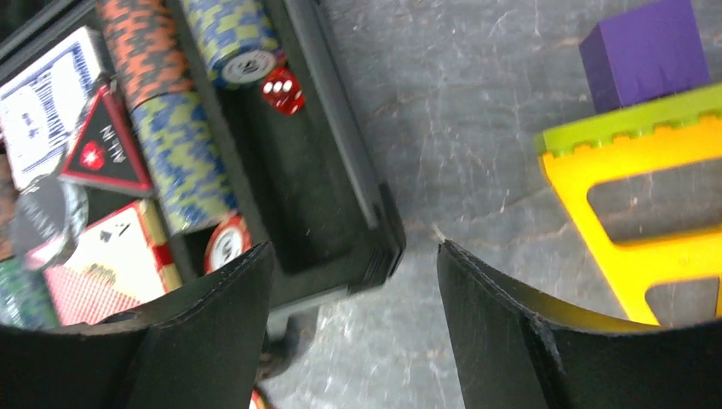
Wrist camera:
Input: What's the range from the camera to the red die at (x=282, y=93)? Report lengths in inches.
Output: 7.3 in.
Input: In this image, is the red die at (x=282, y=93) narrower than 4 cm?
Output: Yes.
